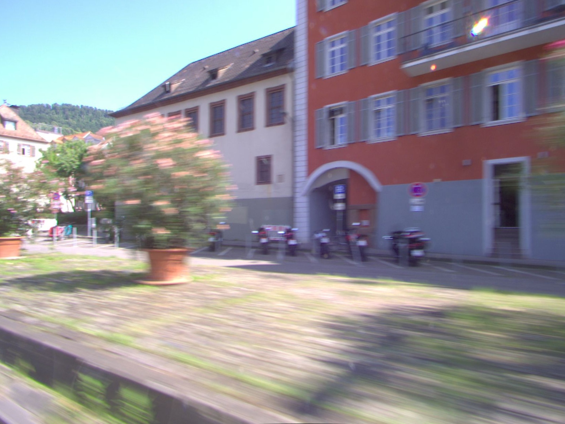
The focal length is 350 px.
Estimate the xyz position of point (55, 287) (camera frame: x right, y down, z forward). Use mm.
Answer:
(-3560, 1138, 5660)

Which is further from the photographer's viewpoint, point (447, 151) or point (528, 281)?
point (447, 151)

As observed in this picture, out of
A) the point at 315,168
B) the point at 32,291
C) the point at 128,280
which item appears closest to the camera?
the point at 32,291

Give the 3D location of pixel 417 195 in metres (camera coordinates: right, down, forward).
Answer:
(5.46, -0.64, 13.72)

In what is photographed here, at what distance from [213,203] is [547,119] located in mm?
4734

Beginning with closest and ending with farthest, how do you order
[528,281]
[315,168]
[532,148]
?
[528,281] < [532,148] < [315,168]

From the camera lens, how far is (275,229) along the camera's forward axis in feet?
67.4

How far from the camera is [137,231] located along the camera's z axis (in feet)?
18.3

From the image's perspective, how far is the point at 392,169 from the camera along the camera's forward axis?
54.2 ft

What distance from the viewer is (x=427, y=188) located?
15.4 m

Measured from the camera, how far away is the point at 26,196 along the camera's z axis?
9992mm

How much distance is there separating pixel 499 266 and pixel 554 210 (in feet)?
32.9

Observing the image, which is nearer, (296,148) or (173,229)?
(173,229)

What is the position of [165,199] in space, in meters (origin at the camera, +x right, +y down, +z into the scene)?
(-1.83, -0.18, 5.57)

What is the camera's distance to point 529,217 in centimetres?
1293

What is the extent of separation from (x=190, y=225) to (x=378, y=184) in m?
12.2

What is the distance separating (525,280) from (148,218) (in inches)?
391

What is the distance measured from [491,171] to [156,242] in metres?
13.5

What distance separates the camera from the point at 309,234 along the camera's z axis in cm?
2013

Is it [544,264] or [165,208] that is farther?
[544,264]

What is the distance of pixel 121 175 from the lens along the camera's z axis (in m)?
5.67

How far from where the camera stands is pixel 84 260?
929 cm

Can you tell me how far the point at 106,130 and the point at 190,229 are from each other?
6.56 ft
